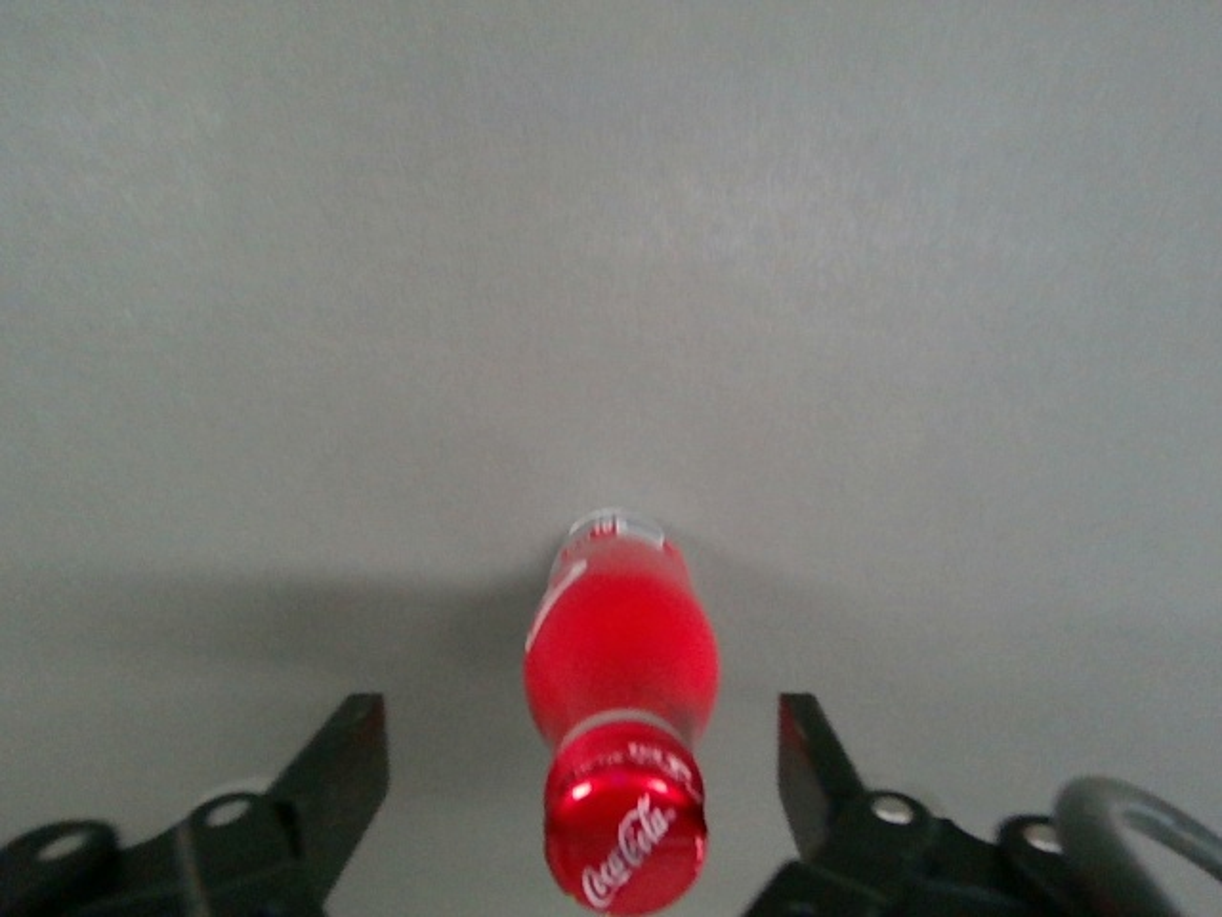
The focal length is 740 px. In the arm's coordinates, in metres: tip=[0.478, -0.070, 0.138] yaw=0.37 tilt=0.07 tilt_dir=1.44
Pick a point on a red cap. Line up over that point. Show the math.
Red cap: pixel (625, 837)
Going straight down, the gripper lands at: (573, 712)
Gap right in the image ≈ 0.009 m
Gap up in the image ≈ -0.004 m
Image right, in the arm's axes = (cos(yaw), sin(yaw)) = (cos(0.37), sin(0.37)) = (0.932, 0.362)
Image up, in the arm's axes = (-sin(yaw), cos(yaw)) = (-0.362, 0.932)
Move = gap right × image right + gap up × image up = 0.009 × (0.932, 0.362) + (-0.004) × (-0.362, 0.932) = (0.010, 0.000) m
Goal = tip + move = (0.478, -0.070) + (0.010, 0.000) = (0.488, -0.070) m
Distance to move = √(0.010² + 0.000²) = 0.010 m
Lined up to begin with (within 0.02 m)? 0.010 < 0.02, so yes
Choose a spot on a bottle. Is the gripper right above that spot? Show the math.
Bottle: pixel (621, 658)
Going straight down, the gripper lands at: (573, 712)
Gap right in the image ≈ 0.010 m
Gap up in the image ≈ 0.009 m
Image right, in the arm's axes = (cos(yaw), sin(yaw)) = (cos(0.37), sin(0.37)) = (0.932, 0.362)
Image up, in the arm's axes = (-sin(yaw), cos(yaw)) = (-0.362, 0.932)
Move = gap right × image right + gap up × image up = 0.010 × (0.932, 0.362) + 0.009 × (-0.362, 0.932) = (0.006, 0.012) m
Goal = tip + move = (0.478, -0.070) + (0.006, 0.012) = (0.484, -0.058) m
Distance to move = √(0.006² + 0.012²) = 0.013 m
Lined up (within 0.02 m)? 0.013 < 0.02, so yes
